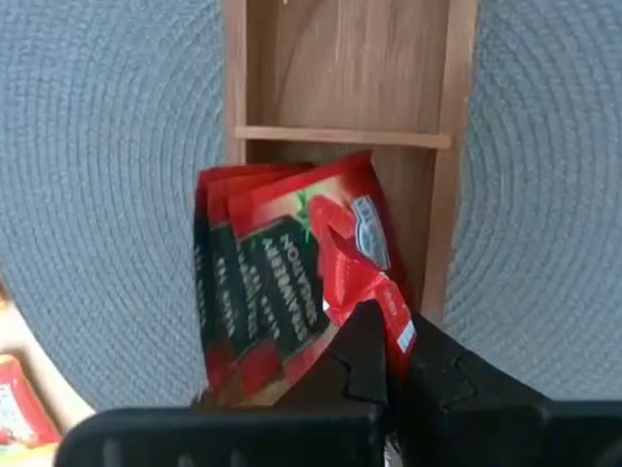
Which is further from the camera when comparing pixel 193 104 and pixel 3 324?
pixel 3 324

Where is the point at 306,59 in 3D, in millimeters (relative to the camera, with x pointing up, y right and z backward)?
(69, -2, -167)

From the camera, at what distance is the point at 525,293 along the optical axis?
7.48 inches

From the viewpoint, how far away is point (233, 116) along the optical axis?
15.1 centimetres

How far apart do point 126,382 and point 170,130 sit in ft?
0.460

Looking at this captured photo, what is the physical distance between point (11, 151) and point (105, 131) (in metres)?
0.052

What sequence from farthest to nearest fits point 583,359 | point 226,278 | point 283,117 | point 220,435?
point 583,359 > point 283,117 > point 226,278 > point 220,435

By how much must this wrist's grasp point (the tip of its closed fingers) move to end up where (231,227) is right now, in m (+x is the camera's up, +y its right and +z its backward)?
(0.022, -0.041, -0.019)

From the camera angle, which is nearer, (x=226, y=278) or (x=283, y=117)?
(x=226, y=278)

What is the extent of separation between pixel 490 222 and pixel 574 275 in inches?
1.84

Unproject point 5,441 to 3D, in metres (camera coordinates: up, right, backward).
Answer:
(-0.124, -0.182, -0.259)

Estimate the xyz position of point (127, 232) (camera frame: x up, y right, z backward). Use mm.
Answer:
(0, -91, -215)

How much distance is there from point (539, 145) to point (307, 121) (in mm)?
100

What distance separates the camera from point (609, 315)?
0.186 metres

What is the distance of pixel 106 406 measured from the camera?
0.799ft

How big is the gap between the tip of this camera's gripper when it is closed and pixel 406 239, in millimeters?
64

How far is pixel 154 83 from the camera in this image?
196 mm

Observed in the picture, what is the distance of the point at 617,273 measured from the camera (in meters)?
0.181

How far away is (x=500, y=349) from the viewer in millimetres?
198

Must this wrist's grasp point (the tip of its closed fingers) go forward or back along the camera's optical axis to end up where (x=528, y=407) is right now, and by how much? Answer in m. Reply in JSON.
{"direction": "back", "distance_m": 0.071}

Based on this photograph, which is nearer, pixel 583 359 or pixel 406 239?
pixel 406 239

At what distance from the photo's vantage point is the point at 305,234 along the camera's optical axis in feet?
0.437

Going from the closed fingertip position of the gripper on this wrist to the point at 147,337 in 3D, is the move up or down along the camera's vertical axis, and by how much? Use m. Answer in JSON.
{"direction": "down", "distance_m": 0.035}

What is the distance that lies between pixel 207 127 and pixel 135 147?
0.123 ft

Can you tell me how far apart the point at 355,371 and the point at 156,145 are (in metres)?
0.170

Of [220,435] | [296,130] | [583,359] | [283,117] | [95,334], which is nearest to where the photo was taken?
[220,435]

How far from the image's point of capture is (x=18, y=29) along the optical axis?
0.200m
